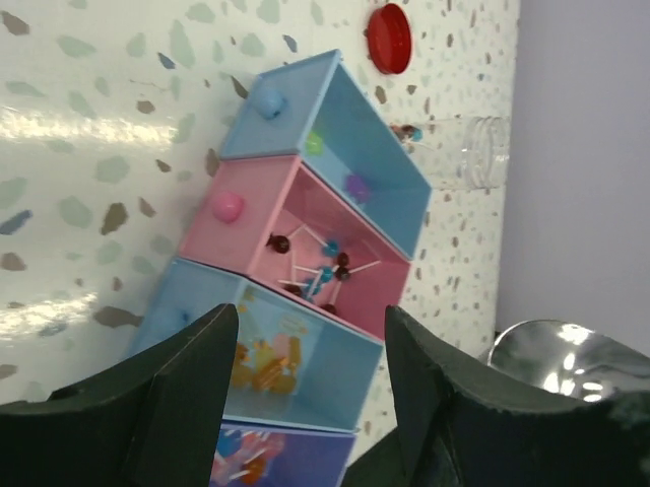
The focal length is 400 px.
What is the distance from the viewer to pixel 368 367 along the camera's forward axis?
12.77 inches

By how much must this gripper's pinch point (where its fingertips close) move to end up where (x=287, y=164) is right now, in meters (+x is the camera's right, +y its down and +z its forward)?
(-0.017, -0.071, 0.079)

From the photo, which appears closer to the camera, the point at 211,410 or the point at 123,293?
the point at 211,410

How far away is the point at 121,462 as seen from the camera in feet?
0.220

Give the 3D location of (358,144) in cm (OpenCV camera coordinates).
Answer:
(2.2, -8.5, 33.1)

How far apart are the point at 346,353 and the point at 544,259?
1.810ft

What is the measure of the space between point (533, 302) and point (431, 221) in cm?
37.5

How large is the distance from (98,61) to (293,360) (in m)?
0.256

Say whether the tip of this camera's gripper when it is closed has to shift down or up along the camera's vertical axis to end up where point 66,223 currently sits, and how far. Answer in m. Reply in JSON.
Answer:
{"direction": "up", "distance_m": 0.037}

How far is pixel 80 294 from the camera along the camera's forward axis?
0.218 metres

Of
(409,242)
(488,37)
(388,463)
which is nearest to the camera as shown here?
(409,242)

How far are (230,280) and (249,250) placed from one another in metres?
0.019

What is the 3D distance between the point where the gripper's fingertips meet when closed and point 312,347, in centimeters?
22.4

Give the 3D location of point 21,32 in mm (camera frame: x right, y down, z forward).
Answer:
(-147, -102, 187)

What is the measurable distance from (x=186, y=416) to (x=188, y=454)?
0.011 metres

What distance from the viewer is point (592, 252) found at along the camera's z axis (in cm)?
67.9

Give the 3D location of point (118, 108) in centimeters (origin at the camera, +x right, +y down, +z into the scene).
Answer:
(-12.1, -7.8, 22.2)

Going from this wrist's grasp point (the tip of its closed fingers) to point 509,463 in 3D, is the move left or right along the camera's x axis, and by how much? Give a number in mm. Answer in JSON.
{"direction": "right", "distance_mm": 33}

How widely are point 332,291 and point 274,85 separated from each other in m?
0.186

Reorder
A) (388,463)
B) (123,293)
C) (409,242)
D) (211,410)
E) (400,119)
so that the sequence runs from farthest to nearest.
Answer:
(388,463), (400,119), (409,242), (123,293), (211,410)

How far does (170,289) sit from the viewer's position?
245mm

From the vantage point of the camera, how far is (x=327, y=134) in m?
0.332

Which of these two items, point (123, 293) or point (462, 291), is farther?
point (462, 291)

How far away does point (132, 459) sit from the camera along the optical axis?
0.071 m

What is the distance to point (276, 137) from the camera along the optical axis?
0.240 m

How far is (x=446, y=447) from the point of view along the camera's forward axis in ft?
0.246
